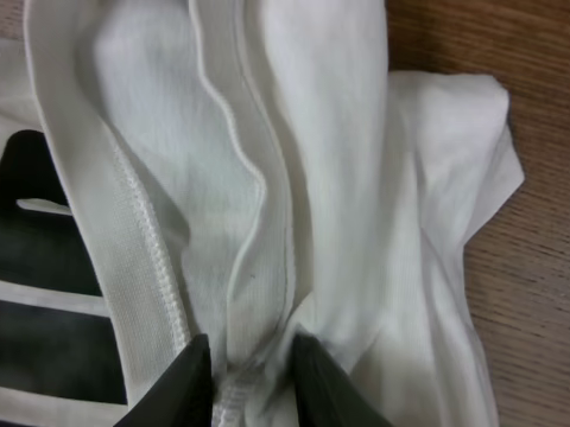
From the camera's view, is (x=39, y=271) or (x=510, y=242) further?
(x=510, y=242)

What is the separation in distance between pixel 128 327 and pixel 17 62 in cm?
10.2

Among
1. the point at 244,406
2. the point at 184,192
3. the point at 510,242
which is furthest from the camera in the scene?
the point at 510,242

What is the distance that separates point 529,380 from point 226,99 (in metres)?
0.145

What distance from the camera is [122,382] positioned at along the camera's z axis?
4.25 inches

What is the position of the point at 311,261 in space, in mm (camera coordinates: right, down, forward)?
(7, 12, 97)

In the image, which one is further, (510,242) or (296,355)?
(510,242)

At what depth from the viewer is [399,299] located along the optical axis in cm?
10.2

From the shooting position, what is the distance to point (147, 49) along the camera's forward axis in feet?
0.349

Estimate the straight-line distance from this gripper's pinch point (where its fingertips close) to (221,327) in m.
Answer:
0.014

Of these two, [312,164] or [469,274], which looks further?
[469,274]

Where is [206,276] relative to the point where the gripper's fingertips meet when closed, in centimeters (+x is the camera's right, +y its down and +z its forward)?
(-1.6, -1.7, 1.3)

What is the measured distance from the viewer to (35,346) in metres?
0.109

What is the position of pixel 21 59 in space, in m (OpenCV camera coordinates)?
(-0.093, -0.054, 0.129)

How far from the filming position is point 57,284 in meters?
0.109

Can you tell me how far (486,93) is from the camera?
0.111 m

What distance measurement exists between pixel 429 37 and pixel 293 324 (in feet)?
0.356

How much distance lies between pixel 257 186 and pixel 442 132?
0.054 meters

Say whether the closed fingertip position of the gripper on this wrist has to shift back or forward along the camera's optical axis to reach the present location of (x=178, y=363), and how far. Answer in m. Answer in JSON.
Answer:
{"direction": "back", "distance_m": 0.021}

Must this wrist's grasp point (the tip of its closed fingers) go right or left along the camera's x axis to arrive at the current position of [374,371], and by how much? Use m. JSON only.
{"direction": "right", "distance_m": 0.029}

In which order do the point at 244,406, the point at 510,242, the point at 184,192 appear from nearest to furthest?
the point at 244,406 < the point at 184,192 < the point at 510,242

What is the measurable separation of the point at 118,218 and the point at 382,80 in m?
0.080

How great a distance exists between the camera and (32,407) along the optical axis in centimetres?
10.8

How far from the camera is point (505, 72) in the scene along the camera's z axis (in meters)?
0.136

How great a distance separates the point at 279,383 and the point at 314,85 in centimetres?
7.2

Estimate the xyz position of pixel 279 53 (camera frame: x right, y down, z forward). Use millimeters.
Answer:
(-1, -41, 98)

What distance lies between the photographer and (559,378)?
0.472 ft
